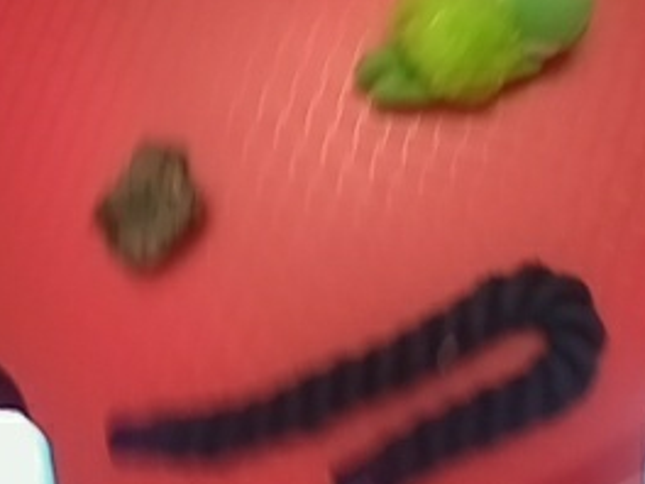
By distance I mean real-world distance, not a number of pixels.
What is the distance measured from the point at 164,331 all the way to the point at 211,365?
1.9 centimetres

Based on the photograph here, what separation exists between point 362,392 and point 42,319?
0.361ft

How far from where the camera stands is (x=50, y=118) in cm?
27.9

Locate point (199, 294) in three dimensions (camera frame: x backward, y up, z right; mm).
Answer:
(-273, -18, -41)

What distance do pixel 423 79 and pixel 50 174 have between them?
13.3 cm

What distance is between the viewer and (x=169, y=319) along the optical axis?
27.3 cm

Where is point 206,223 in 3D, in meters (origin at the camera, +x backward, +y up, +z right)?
(-0.273, 0.006, -0.039)

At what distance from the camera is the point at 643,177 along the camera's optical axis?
0.26 m

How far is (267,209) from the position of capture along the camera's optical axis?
27.2cm

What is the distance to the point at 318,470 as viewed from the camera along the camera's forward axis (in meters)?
0.27

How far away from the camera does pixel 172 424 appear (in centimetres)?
26.9

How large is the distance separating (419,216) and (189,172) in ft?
0.26

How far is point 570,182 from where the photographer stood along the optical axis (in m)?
0.26

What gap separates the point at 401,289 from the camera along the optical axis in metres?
0.27

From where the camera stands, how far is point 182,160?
0.862 feet

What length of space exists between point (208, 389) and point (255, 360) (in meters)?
0.02

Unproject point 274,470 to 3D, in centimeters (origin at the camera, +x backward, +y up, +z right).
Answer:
(-26.9, -7.3, -1.5)

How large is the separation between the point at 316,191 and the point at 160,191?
0.05m
